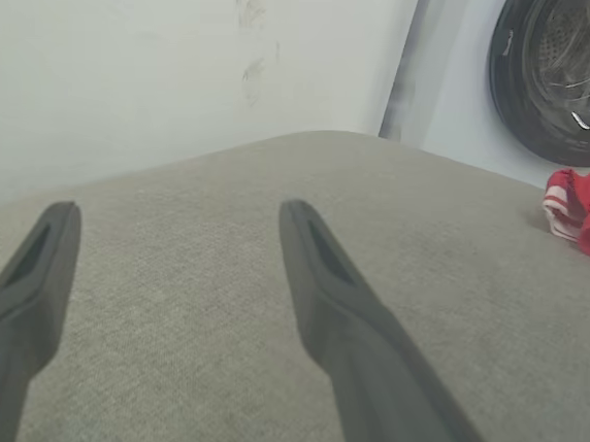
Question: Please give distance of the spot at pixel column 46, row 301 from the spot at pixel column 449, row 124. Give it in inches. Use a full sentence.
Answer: The spot at pixel column 449, row 124 lies at a distance from the spot at pixel column 46, row 301 of about 42.0 inches.

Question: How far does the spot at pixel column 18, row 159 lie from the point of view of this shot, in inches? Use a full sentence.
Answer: The spot at pixel column 18, row 159 sits 17.8 inches from the camera.

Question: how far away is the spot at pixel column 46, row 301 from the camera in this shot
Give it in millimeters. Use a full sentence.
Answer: The camera is separated from the spot at pixel column 46, row 301 by 79 millimeters.

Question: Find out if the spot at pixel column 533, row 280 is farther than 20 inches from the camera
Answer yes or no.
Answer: no

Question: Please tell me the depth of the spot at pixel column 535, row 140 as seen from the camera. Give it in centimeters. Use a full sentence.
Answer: The camera is separated from the spot at pixel column 535, row 140 by 106.6 centimeters.

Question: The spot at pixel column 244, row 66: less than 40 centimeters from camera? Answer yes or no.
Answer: no

